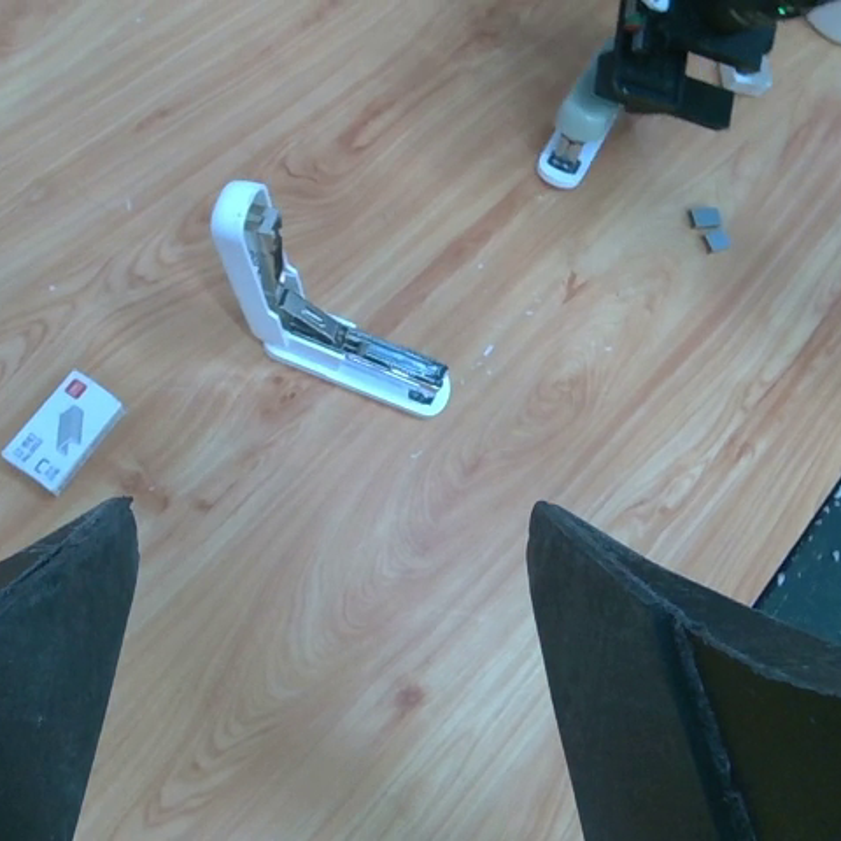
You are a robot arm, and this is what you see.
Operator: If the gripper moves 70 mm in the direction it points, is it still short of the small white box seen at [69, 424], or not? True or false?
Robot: True.
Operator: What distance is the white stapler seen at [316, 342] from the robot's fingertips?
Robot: 248 mm.
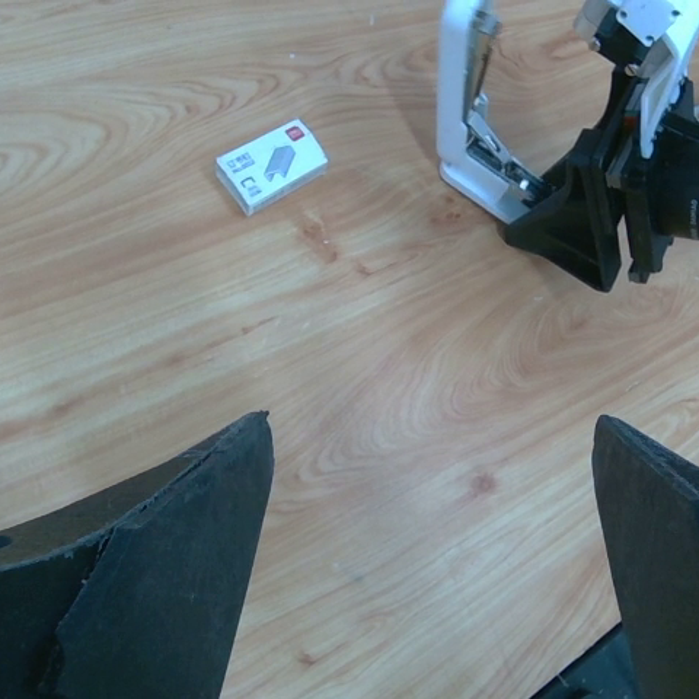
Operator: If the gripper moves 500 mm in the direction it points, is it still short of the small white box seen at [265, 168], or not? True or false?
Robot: False.
